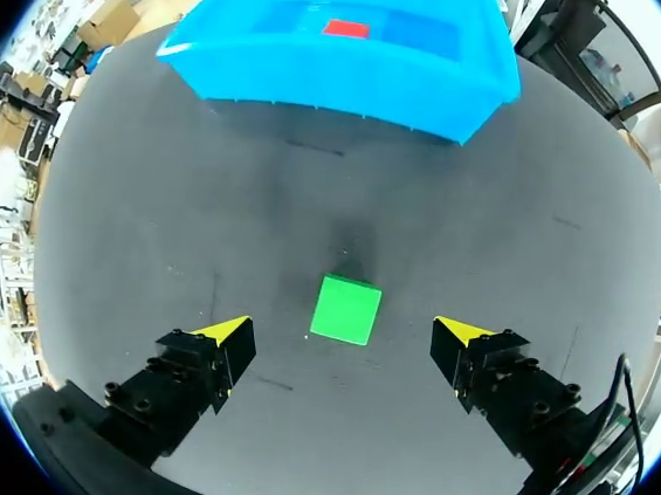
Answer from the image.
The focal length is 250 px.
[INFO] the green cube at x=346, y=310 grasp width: 2.9 centimeters
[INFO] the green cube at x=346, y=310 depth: 11.4 centimeters
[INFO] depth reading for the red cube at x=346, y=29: 13.0 centimeters
